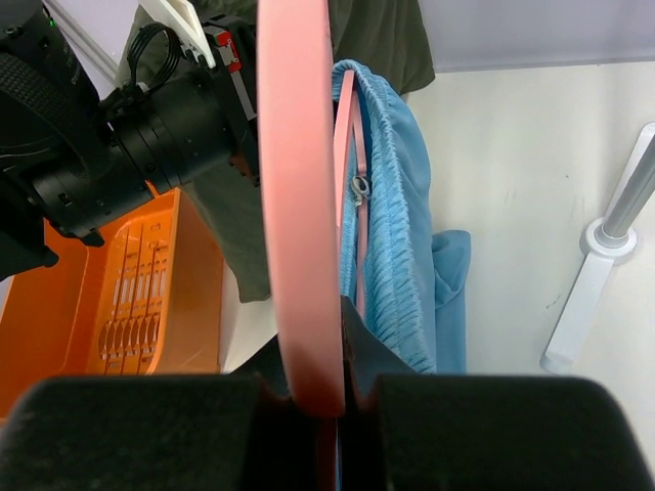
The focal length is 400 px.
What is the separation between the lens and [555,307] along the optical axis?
50.7 centimetres

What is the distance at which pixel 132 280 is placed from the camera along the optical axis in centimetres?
70.6

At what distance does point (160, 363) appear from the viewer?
0.450m

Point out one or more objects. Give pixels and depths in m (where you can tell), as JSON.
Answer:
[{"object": "blue shorts", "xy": [394, 235], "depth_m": 0.207}, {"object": "pink hanger", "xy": [299, 205]}]

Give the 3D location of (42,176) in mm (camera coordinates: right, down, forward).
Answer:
(-148, -38, 202)

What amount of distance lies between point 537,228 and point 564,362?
18.6cm

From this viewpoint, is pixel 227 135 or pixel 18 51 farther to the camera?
pixel 227 135

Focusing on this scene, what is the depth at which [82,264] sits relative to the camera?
688 millimetres

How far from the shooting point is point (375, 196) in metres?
0.216

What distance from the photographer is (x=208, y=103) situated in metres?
0.231

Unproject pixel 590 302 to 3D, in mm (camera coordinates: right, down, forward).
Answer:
(313, 64, 481)

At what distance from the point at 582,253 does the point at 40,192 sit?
579mm

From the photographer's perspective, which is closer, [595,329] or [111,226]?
[595,329]

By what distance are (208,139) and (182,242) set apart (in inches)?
12.70

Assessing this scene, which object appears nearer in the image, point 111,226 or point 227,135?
point 227,135

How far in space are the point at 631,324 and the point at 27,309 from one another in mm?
811

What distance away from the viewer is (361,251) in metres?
0.215

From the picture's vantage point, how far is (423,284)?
8.20 inches
